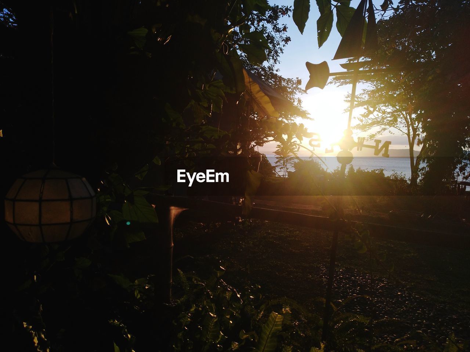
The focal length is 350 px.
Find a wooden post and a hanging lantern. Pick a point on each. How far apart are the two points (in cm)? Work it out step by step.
Wooden post: pixel (164, 252), depth ≈ 186.4 cm
Hanging lantern: pixel (50, 205), depth ≈ 95.7 cm
Gap across the image ≈ 35.6 cm
Depth gap = 186.4 - 95.7 = 90.7 cm
Distance = sqrt(gap across the image^2 + depth gap^2) = sqrt(35.6^2 + 90.7^2) = 97.4 cm
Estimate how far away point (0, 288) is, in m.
1.15
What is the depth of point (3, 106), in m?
1.17
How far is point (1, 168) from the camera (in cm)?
115.2
